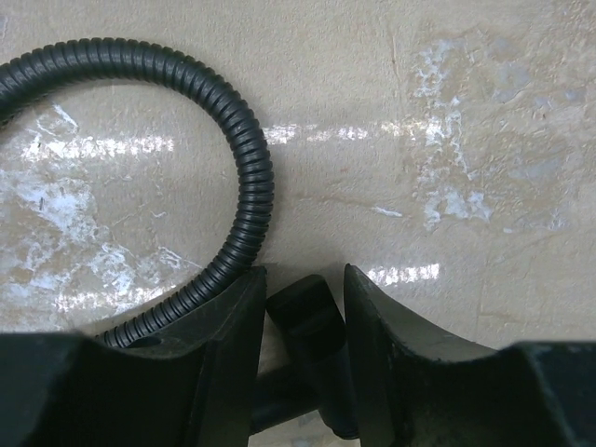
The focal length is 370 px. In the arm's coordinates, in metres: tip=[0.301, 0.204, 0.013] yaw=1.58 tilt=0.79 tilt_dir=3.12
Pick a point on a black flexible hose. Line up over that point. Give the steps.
Black flexible hose: pixel (44, 70)
Going straight down, the gripper lands at: (301, 272)
Error right in the picture ≈ -0.093 m
Error up in the picture ≈ 0.076 m
Picture right, in the arm's axes = (cos(yaw), sin(yaw)) = (cos(1.58), sin(1.58)) = (-0.009, 1.000)
Picture up, in the arm's axes = (-sin(yaw), cos(yaw)) = (-1.000, -0.009)
Move = error right × picture right + error up × picture up = -0.093 × (-0.009, 1.000) + 0.076 × (-1.000, -0.009) = (-0.075, -0.094) m
New position = tip + move = (0.301, 0.204) + (-0.075, -0.094) = (0.226, 0.110) m
Length of the move = √((-0.075)² + (-0.094)²) = 0.120 m
Lined up already (within 0.02 m)? 0.120 ≥ 0.02, so no
